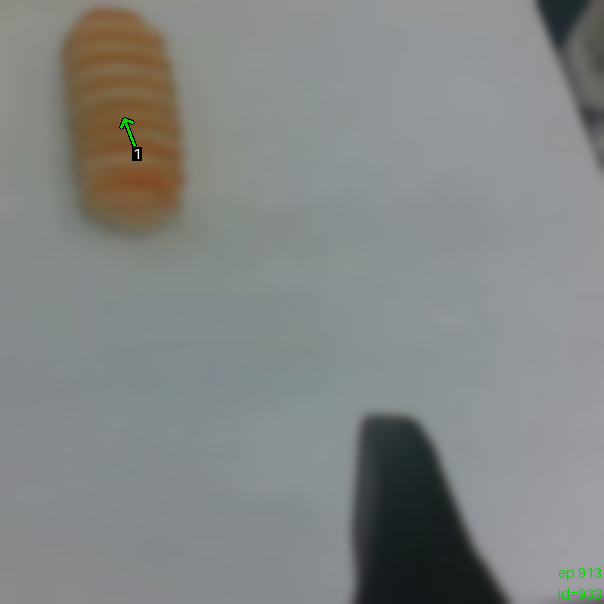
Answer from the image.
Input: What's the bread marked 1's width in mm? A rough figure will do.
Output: 64 mm
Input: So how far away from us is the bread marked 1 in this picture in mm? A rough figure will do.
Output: 495 mm
